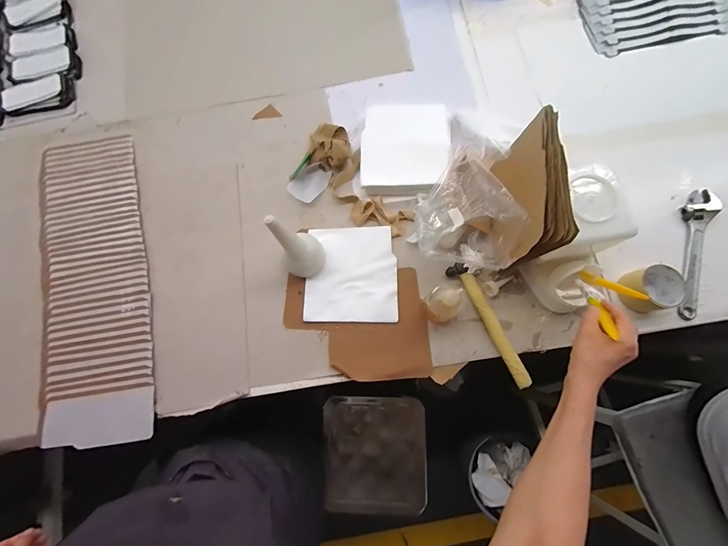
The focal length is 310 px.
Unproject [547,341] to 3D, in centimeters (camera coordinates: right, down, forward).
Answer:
(36.2, 13.5, 61.0)

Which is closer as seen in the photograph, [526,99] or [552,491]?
[552,491]

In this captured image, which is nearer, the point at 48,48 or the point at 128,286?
the point at 128,286

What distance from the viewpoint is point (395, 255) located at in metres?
0.659

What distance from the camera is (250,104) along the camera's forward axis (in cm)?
76.8

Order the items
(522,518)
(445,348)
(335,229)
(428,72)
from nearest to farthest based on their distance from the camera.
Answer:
1. (522,518)
2. (445,348)
3. (335,229)
4. (428,72)

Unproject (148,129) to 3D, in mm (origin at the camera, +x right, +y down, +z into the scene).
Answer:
(-538, -358, 771)

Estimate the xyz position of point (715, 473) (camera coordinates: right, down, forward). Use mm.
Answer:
(762, 435, 670)

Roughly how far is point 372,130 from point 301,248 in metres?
0.342

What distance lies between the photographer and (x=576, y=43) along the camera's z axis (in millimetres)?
807

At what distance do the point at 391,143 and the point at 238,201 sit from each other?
0.379 m

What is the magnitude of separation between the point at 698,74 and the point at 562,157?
2.127ft

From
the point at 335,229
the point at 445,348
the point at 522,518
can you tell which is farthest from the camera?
the point at 335,229

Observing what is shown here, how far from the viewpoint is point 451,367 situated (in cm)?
61.4

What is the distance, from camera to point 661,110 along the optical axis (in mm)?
749

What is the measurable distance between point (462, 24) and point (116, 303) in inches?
42.65

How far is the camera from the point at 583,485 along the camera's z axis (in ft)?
1.121

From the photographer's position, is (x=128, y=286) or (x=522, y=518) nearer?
(x=522, y=518)

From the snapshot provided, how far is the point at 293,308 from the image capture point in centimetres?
64.7

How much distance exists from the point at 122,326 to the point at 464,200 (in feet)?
2.410

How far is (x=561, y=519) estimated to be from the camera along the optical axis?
315 mm

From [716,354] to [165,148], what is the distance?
1.902 m

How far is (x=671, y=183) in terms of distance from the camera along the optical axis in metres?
0.715
